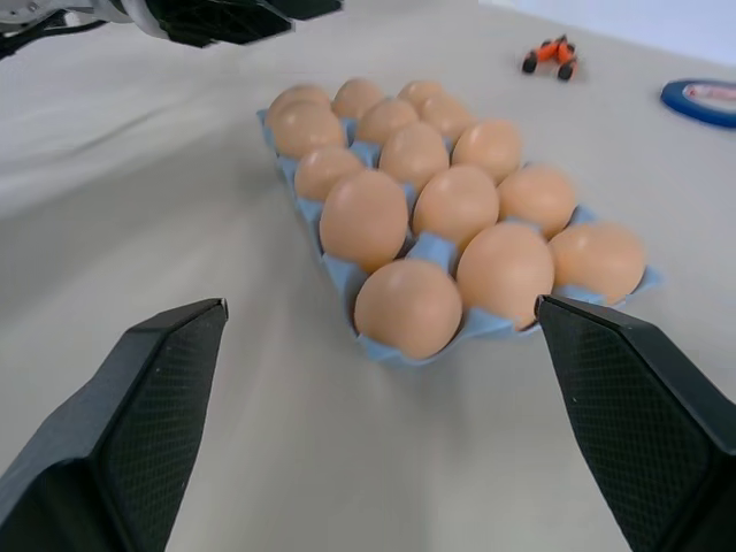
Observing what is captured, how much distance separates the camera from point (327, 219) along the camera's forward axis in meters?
0.21

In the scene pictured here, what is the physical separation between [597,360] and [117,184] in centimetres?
30.6

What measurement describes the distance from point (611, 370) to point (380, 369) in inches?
4.98

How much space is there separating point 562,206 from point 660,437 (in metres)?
0.18

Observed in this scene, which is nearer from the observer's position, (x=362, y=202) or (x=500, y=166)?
(x=362, y=202)

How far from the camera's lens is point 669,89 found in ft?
1.48

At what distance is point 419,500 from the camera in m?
0.15

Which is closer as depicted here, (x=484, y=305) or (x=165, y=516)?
(x=165, y=516)

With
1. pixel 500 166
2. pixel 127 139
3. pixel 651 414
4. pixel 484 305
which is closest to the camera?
pixel 651 414

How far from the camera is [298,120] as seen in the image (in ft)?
0.88

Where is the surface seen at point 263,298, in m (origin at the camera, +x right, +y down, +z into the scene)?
(-0.048, 0.011, 0.223)

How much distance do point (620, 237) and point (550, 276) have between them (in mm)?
41

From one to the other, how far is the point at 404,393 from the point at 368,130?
171 millimetres

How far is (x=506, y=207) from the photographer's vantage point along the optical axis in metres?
0.23

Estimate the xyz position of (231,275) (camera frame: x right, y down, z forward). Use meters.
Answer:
(-0.067, 0.000, 0.234)

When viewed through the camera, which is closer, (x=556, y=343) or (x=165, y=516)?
(x=165, y=516)

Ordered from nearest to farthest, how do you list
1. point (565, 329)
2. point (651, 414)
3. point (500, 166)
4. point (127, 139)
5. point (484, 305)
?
point (651, 414), point (565, 329), point (484, 305), point (500, 166), point (127, 139)

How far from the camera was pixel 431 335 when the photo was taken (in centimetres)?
17.0

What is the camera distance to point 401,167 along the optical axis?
0.25 metres

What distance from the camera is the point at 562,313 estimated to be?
93 millimetres

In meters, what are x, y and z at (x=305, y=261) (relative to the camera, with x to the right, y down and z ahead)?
(-0.031, -0.008, 0.247)

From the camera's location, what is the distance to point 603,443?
0.252 feet

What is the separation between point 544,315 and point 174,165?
0.950ft
